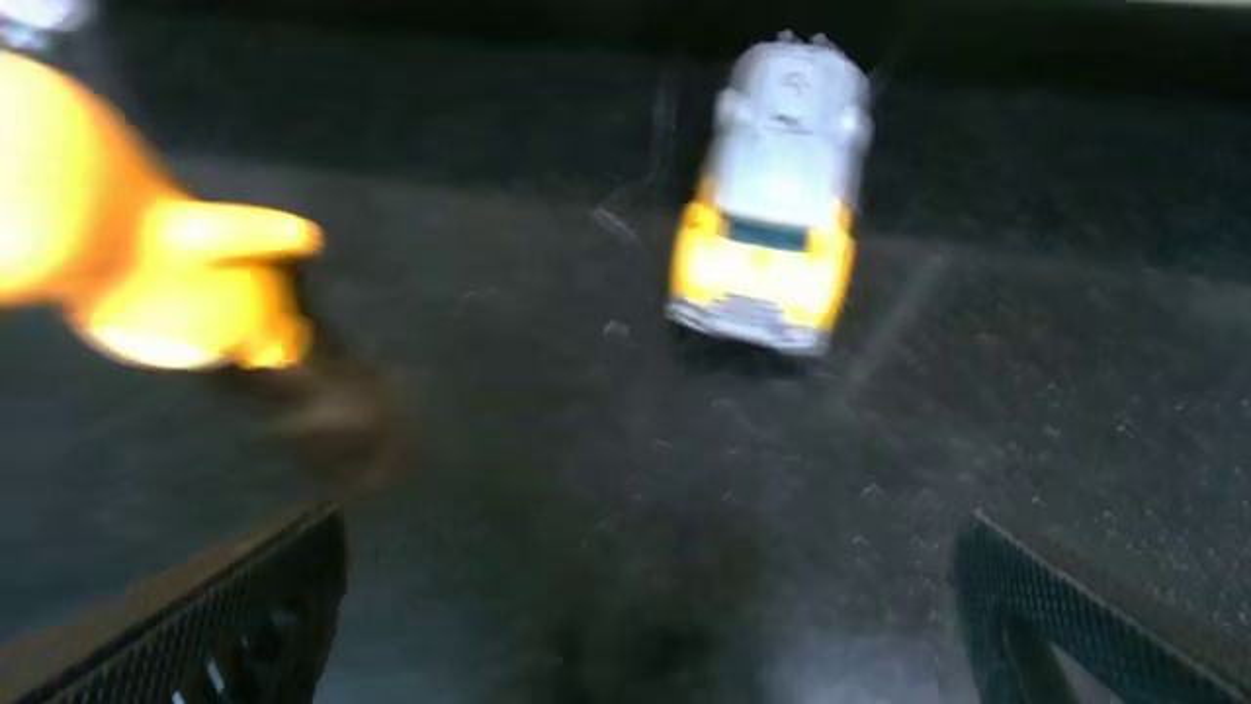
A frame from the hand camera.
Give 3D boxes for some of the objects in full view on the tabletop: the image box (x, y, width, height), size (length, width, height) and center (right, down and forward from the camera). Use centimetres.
yellow and white toy car: [667, 33, 205, 323]; [10.1, 6.2, 7.2]; [5.7, -5.4, 24.6] cm

